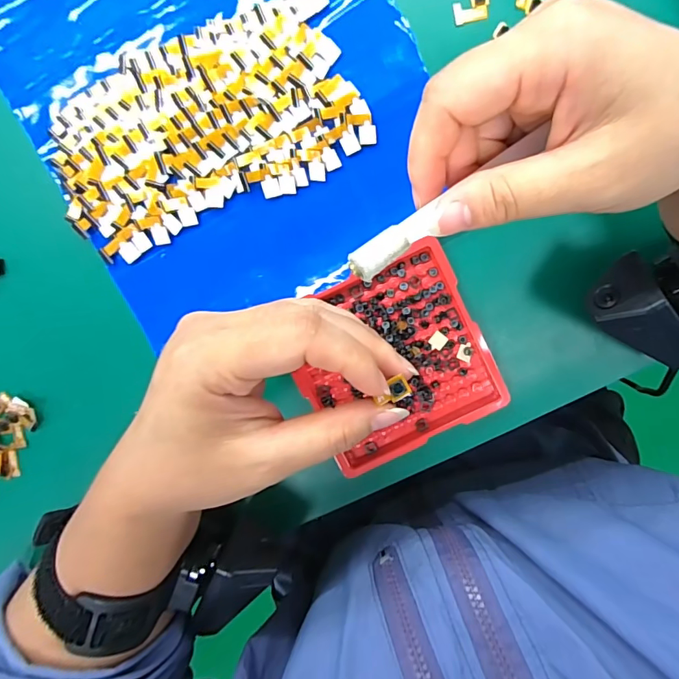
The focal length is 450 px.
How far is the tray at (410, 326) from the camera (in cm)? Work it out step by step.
Opposite edges: (303, 397), (471, 318)
Physical size ≈ 10.2 cm
Size in pixels = √((471 - 303)² + (397 - 318)²) = 186 px
Depth = focal length × physical size / size in pixels = 450 × 10.2 / 186 = 24.7 cm
